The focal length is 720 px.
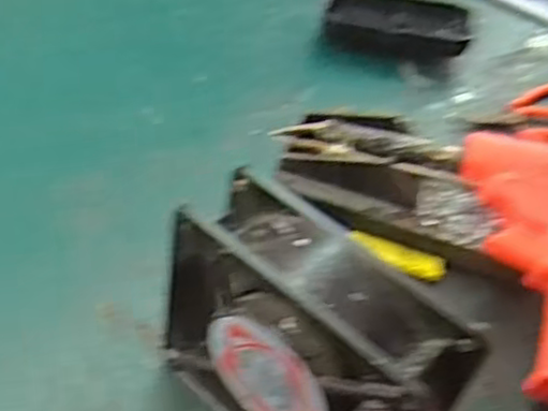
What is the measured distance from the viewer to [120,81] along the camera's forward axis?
52.5cm

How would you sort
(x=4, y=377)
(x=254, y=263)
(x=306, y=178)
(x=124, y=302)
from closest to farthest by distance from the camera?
1. (x=254, y=263)
2. (x=4, y=377)
3. (x=124, y=302)
4. (x=306, y=178)

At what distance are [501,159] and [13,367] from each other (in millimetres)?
298

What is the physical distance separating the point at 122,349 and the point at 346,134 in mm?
187

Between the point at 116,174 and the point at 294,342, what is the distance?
21.8cm

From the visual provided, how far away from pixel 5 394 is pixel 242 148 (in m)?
0.232

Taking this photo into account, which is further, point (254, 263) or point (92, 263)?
point (92, 263)

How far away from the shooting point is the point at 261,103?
53.1cm

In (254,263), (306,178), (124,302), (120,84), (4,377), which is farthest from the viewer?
(120,84)

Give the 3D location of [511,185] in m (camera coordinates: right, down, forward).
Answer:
(0.128, -0.011, 0.445)

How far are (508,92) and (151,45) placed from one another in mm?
266

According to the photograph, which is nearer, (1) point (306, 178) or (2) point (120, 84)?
(1) point (306, 178)

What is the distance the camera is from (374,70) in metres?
0.585

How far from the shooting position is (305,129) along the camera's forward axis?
45.7 centimetres

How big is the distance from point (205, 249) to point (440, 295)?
0.188m

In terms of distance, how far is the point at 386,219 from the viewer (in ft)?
1.459

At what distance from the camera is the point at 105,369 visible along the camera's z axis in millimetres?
362

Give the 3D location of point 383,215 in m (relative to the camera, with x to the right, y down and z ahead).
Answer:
(0.060, 0.006, 0.445)

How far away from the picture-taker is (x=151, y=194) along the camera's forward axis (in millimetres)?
454

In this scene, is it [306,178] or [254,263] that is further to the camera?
[306,178]

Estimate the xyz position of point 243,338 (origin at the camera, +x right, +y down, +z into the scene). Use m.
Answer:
(-0.014, 0.056, 0.305)

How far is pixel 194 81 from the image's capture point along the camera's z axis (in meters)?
0.541

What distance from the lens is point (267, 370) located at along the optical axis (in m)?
0.306
